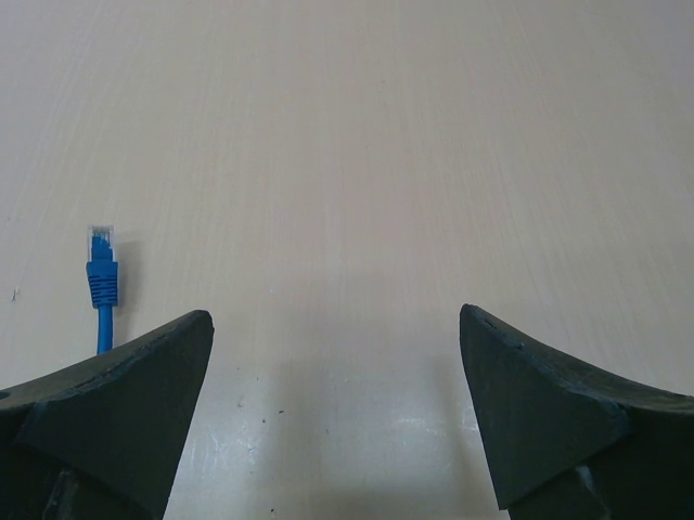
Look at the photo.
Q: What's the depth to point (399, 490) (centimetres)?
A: ~16.7 centimetres.
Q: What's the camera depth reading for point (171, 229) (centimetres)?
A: ~23.9 centimetres.
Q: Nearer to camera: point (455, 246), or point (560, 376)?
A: Point (560, 376).
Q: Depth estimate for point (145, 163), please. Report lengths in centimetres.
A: ~26.5 centimetres.
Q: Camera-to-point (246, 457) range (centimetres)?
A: ~17.8 centimetres.
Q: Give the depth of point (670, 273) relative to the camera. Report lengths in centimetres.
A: ~19.9 centimetres.
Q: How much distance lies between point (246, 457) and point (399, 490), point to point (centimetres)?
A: ~6.4 centimetres.
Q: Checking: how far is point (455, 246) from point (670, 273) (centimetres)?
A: ~10.0 centimetres.
